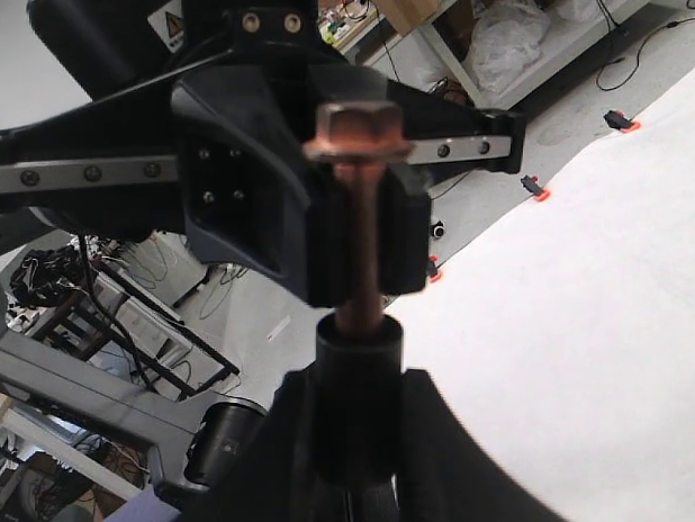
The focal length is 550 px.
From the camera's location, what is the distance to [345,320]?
0.101m

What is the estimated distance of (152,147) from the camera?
0.159 meters

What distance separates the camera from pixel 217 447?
0.491m

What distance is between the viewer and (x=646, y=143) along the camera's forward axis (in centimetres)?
61.7

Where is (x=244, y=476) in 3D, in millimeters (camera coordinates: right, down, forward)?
(-14, 30, 80)

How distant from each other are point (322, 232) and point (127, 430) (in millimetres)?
450

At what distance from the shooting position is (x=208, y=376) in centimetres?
299.6

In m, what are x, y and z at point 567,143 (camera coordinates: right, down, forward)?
(0.847, -0.453, 2.141)

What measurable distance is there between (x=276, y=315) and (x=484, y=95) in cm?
149.1

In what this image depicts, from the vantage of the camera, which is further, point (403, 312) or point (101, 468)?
point (101, 468)

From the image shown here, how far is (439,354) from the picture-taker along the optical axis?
62.0 centimetres

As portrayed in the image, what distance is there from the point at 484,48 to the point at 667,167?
6.787ft

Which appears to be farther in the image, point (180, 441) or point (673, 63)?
point (673, 63)

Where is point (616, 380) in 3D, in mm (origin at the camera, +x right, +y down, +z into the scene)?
(213, 95, 447)

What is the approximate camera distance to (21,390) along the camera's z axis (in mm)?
453

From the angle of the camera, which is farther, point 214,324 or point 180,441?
point 214,324

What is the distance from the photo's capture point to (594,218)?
59.4 cm

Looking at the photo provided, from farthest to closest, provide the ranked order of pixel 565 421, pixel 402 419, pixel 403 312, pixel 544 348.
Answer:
pixel 403 312 > pixel 544 348 > pixel 565 421 > pixel 402 419

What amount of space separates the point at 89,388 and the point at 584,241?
0.493m

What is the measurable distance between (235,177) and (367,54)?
2885mm

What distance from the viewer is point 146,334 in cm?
357.1

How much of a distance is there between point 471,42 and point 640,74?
76.2 cm

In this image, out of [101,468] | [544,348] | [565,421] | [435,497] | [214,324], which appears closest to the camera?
[435,497]
